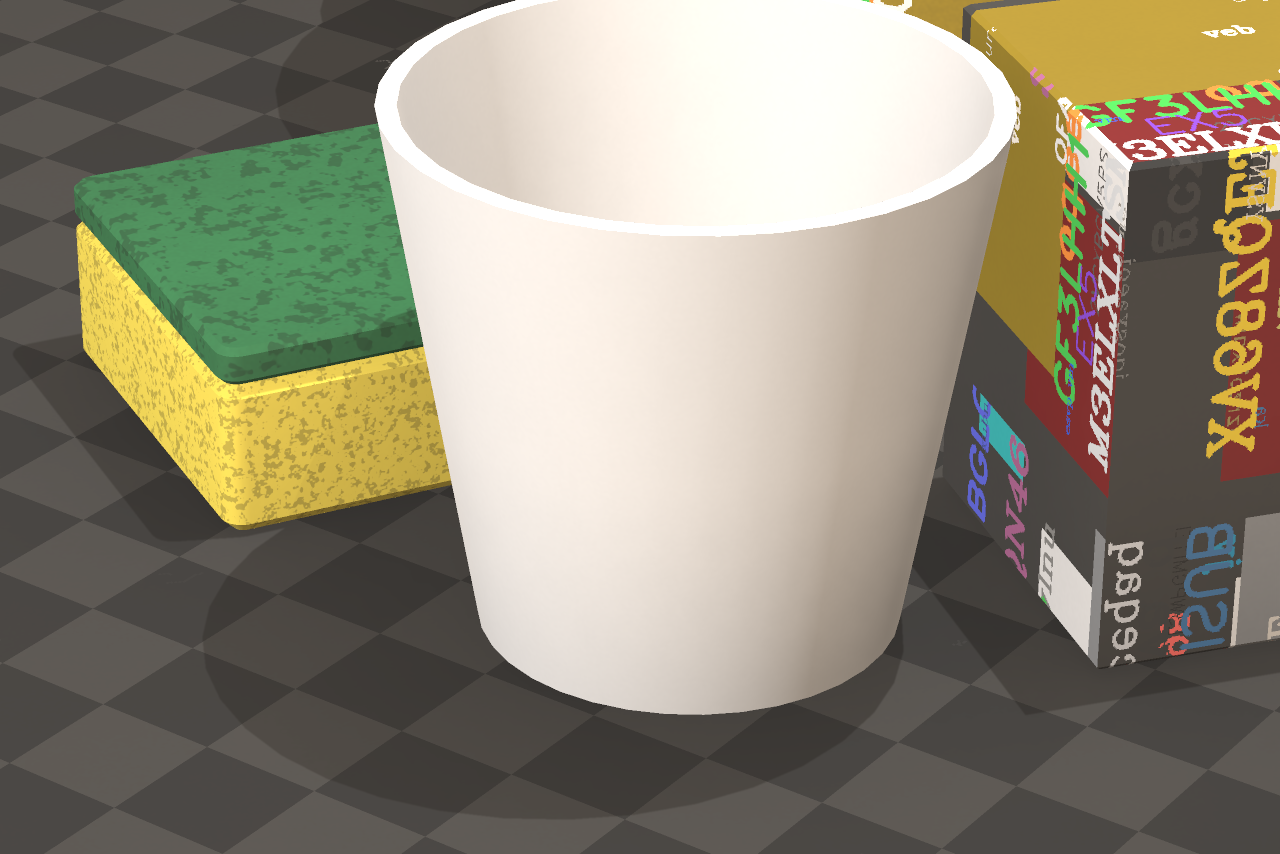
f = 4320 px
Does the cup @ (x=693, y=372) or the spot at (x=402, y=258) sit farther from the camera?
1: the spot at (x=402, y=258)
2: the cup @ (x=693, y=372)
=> 1
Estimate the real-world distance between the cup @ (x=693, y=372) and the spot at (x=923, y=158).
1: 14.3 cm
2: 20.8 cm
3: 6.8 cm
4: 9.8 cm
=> 3
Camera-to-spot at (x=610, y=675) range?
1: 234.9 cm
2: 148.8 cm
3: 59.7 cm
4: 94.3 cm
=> 3
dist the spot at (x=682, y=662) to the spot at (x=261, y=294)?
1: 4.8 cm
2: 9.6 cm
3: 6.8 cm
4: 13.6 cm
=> 2
